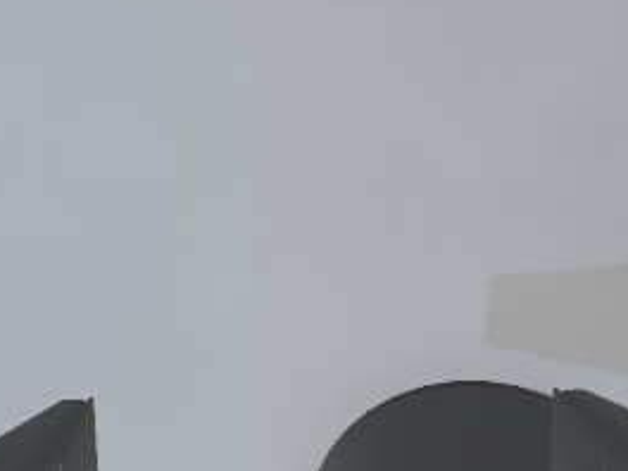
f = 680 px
[request] distance the spot at pixel (41, 319) and the spot at pixel (486, 79)
[inches] Roughly is fine.
[reply] 6
[request] I'd like to know the distance between the spot at pixel (208, 450) and the spot at pixel (381, 400). [inches] Roughly is fine.
[reply] 2
[request] quick check: the spot at pixel (41, 319) or the spot at pixel (486, 79) closer to cam?
[reply] spot at pixel (486, 79)
[request] For this image, is the spot at pixel (381, 400) less than 5.4 inches away from the camera? Write 1 for yes and 0 for no.
[reply] 0
[request] Find the depth of the spot at pixel (208, 450). [inches] Roughly is fine.
[reply] 9
